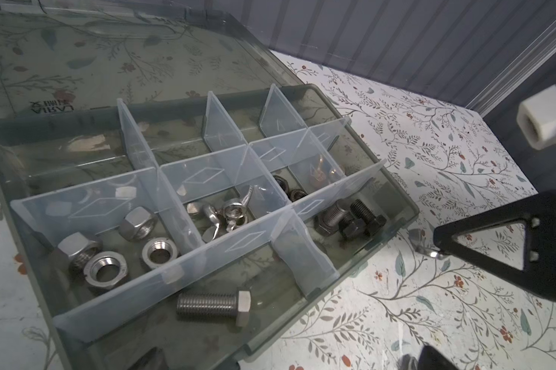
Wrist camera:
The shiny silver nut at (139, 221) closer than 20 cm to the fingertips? yes
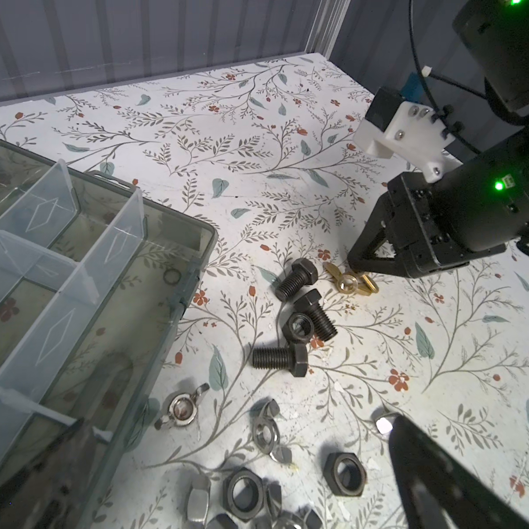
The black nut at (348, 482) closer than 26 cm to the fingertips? yes
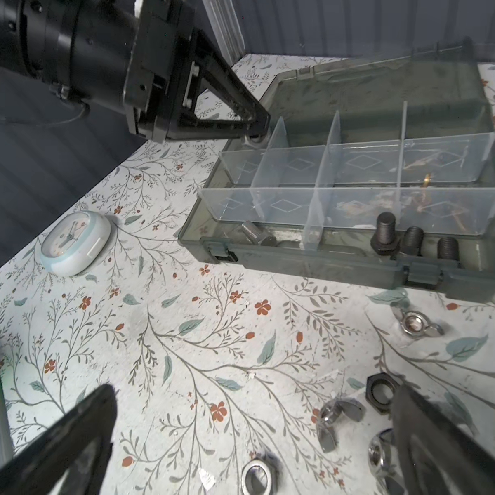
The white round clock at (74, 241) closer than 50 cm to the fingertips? yes
